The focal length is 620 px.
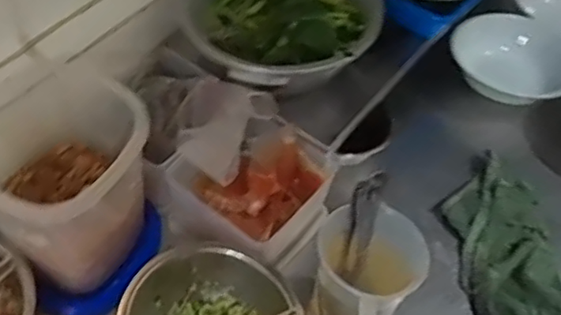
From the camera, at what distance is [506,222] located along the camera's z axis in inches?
29.14

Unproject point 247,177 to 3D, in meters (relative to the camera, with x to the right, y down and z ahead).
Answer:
(-0.037, 0.020, 0.661)

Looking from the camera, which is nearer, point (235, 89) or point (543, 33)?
point (235, 89)

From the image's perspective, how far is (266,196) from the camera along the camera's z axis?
2.197ft

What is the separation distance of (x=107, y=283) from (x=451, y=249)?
37.5 centimetres

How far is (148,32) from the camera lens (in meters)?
0.730

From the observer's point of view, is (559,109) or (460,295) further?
(559,109)

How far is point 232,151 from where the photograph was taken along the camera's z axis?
0.634 metres

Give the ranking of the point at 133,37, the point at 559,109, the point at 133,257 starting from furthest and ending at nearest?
the point at 559,109, the point at 133,37, the point at 133,257

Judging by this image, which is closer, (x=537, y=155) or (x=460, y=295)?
(x=460, y=295)

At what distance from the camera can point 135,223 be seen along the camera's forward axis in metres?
0.639

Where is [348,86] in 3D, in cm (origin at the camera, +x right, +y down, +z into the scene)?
(8.1, -9.1, 80.2)

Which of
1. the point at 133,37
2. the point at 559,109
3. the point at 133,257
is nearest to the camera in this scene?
the point at 133,257

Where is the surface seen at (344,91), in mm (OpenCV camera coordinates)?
(76, -84, 803)

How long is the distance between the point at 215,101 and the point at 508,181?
14.08 inches

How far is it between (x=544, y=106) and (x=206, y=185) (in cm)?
43.9

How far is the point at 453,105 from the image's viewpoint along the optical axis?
2.814 feet

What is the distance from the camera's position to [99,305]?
2.111 ft

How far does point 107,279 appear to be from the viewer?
25.12 inches

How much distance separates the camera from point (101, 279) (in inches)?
25.01

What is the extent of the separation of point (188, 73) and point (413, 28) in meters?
0.281

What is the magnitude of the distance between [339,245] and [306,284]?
104mm

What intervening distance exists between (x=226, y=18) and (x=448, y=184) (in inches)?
13.69
